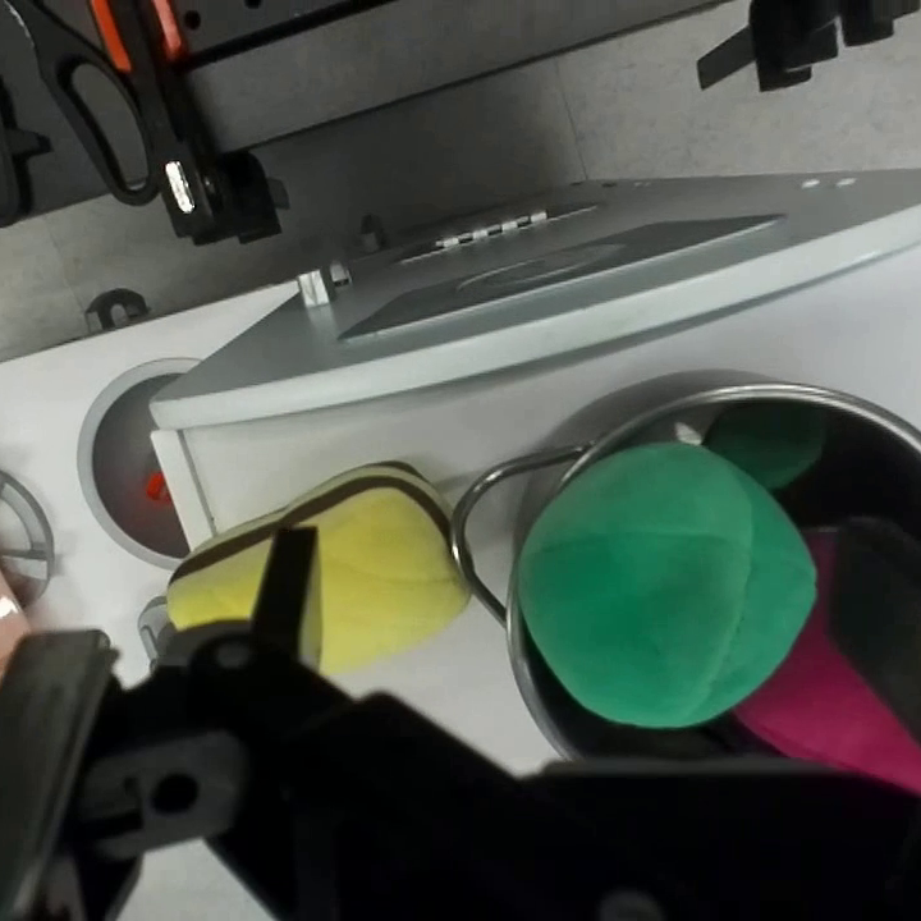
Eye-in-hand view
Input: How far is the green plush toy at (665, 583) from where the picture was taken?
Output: ~193 millimetres.
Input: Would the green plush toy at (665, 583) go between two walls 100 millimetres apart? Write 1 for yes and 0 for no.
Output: 1
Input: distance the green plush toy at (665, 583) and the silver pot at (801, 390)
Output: ~64 millimetres.
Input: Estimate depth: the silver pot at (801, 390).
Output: ~221 millimetres.
